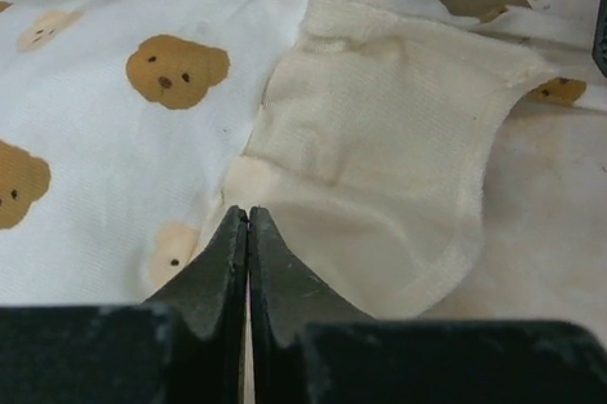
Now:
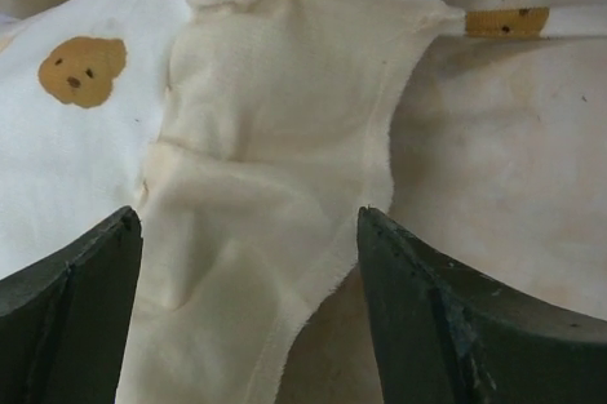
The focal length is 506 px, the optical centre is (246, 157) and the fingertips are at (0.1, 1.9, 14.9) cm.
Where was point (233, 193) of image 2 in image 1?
[329, 216]
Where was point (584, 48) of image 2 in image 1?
out of view
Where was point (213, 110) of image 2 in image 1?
[316, 136]
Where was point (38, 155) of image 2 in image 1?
[114, 149]
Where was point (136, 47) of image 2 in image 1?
[240, 61]
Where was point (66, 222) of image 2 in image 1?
[138, 221]
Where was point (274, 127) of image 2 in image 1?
[371, 160]
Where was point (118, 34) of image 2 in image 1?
[217, 43]
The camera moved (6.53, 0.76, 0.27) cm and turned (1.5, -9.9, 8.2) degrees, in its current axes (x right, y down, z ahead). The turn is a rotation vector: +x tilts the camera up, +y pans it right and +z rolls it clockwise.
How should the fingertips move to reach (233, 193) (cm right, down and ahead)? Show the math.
Match in image 1: (329, 216)
Lens distortion: small
Without the rotation = (329, 216) rotated by (-1.5, 9.9, -8.2) degrees = (432, 213)
Parallax in x = 432 - 233 = 199 px
Pixels from centre = 432 - 246 = 186 px
Depth = (focal length × move right - pixels from centre × move ahead) / parallax = (506 × 6.53 - 186 × 0.27) / 199 = (3304.18 - 50.22) / 199 = 3253.96 / 199 = 16.4 cm
Right of the camera = (x - centre x) × depth / focal length = (233 - 246) × 16.4 / 506 = -0.4 cm
Down from the camera = (y - centre y) × depth / focal length = (193 - 157) × 16.4 / 506 = 1.2 cm
From the fingertips = (right, down, depth) - fingertips = (-0.4, 1.2, 16.4) - (0.1, 1.9, 14.9) = (-0.5, -0.7, 1.5) cm
Between the fingers? maybe
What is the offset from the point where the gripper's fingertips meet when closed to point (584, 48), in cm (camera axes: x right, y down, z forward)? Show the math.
Match in image 1: out of view, so can't triangulate
Depth ≈ 18.7 cm
Right of the camera ≈ 12.7 cm
Down from the camera ≈ -4.1 cm
From the fingertips = (right, down, depth) - fingertips = (12.7, -4.1, 18.7) - (0.1, 1.9, 14.9) = (12.6, -6.0, 3.8) cm
Between the fingers? no
